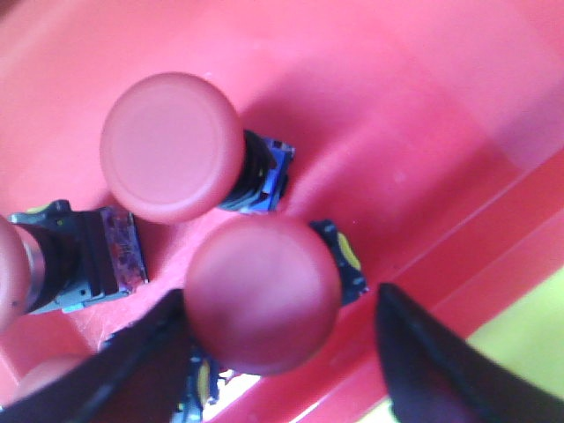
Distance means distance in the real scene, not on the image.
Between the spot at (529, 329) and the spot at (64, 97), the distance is 217 mm.
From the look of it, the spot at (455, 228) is 167 mm from the camera.
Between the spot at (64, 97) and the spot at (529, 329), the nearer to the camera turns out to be the spot at (529, 329).
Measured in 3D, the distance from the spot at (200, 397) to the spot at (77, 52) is 159 mm.
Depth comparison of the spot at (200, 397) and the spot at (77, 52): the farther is the spot at (77, 52).
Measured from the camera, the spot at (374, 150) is 174 mm away.
